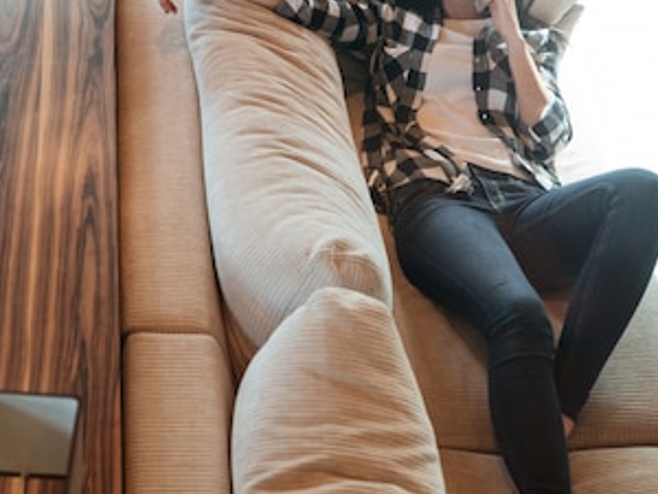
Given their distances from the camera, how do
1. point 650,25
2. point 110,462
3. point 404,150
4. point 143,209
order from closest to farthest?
point 110,462 → point 143,209 → point 404,150 → point 650,25

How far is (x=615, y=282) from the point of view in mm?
2084

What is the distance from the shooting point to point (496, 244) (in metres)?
2.18

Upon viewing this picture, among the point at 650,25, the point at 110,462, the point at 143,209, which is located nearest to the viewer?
the point at 110,462

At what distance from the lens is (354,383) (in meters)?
1.67

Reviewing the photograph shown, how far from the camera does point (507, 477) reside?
1.99 m

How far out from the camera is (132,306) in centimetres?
182

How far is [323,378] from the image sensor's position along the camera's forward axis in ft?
5.46

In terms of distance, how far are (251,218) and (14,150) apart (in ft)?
1.26

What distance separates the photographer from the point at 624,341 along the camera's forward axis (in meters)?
2.18

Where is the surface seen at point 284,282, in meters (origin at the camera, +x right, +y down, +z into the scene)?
(-0.06, 0.05, 1.81)

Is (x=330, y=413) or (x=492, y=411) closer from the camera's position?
(x=330, y=413)

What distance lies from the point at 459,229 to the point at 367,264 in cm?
41

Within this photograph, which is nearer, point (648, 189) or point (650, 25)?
point (648, 189)

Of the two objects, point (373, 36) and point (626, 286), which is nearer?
point (626, 286)

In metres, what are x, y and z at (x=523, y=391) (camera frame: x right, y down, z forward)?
(0.29, 0.21, 1.97)

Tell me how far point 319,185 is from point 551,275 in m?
0.48

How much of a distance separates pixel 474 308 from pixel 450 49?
0.59m

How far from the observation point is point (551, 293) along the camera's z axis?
2281 millimetres

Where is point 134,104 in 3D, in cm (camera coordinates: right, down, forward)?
(-33, -24, 216)

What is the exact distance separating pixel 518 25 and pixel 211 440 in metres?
1.18

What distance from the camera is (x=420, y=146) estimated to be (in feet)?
7.75

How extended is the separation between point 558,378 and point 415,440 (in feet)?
1.42
